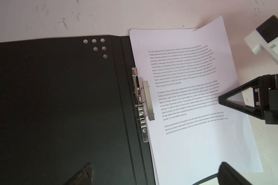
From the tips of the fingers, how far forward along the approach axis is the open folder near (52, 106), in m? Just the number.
0.125
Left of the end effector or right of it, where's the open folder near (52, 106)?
left
